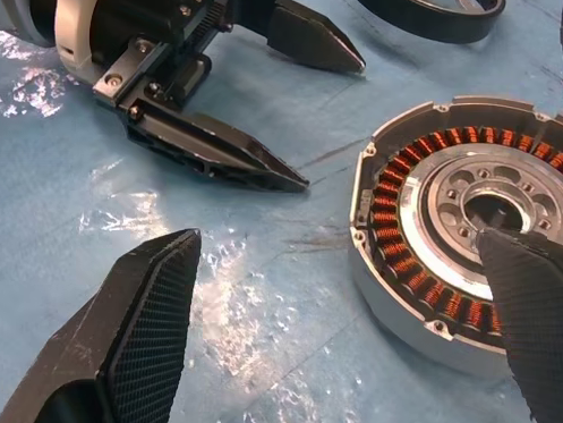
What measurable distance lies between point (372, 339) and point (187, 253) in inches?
3.38

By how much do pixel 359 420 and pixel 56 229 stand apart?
0.143 metres

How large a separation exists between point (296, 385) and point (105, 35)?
0.518 feet

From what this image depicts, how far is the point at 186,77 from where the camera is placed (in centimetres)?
21.0

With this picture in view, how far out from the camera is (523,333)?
0.084 meters

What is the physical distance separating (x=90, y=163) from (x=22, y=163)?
0.112 ft

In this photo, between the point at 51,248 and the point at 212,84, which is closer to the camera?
the point at 51,248

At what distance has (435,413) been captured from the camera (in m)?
0.141

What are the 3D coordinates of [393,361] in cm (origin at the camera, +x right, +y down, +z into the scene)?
(3.8, 5.0, 15.1)

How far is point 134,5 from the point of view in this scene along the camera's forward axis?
18.2 cm

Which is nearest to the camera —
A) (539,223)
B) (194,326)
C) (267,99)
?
(539,223)

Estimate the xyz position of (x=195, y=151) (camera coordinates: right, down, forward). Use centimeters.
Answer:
(-3.5, -2.4, 18.2)

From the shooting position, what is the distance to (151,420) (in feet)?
0.244

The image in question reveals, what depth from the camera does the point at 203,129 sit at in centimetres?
18.0

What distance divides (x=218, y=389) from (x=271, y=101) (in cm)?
13.8

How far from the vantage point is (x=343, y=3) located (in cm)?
26.7

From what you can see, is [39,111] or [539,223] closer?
[539,223]

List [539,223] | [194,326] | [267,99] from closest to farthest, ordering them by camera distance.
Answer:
[539,223] < [194,326] < [267,99]

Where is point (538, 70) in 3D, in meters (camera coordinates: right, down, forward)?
(0.130, -0.071, 0.221)

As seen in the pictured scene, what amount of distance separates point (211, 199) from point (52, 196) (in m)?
0.073

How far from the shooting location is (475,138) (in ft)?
0.536

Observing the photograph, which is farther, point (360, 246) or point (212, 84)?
point (212, 84)

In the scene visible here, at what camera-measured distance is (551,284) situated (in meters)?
0.075
